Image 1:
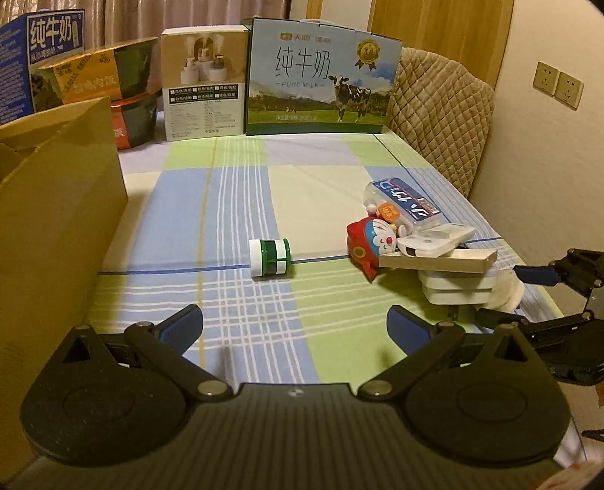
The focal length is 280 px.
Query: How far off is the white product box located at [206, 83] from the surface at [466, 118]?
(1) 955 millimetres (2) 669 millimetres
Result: 2
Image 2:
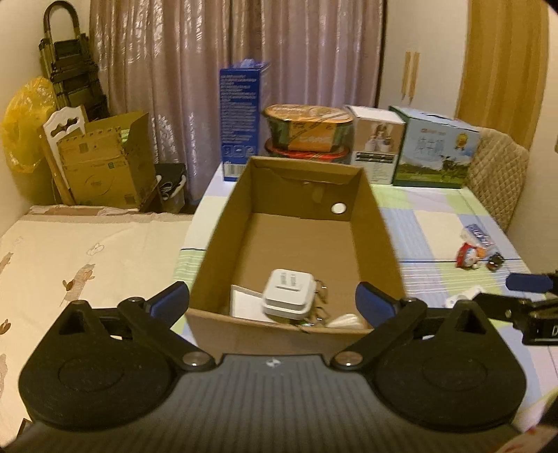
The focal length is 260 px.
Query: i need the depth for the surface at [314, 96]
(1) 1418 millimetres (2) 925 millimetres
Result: 1
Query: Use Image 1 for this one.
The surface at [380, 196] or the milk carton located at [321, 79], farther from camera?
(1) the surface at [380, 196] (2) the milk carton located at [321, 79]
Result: 2
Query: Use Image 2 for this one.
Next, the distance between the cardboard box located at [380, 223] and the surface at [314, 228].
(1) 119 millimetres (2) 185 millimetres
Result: 2
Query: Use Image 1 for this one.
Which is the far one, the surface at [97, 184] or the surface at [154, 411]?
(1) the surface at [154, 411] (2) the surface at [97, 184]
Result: 2
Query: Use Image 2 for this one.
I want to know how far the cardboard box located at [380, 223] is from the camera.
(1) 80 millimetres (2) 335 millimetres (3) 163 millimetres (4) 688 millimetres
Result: 2
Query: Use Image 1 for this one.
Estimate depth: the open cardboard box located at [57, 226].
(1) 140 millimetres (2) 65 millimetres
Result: 1
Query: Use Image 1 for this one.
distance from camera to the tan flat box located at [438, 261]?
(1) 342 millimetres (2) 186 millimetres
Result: 2
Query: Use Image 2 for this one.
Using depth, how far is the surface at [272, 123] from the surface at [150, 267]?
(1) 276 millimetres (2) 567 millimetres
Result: 2
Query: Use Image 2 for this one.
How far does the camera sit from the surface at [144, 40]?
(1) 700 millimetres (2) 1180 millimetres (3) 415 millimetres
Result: 2
